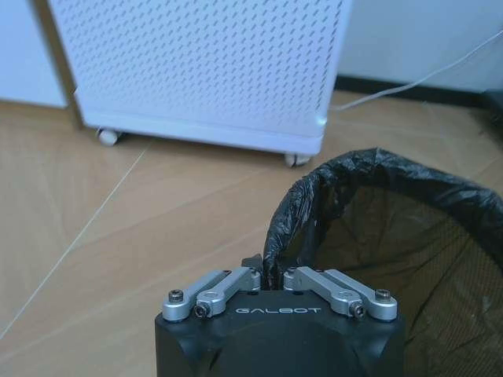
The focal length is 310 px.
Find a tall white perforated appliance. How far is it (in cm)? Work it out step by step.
Position in the image: (229, 72)
Edge pixels: (75, 77), (335, 77)
Span in pixels = 335 - 75 = 260 px
Real span ≈ 54.2 cm
Depth = focal length · real span / span in pixels = 310 · 54.2 / 260 = 64.6 cm
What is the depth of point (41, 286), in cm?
48.0
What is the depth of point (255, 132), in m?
0.674
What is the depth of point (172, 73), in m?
0.617
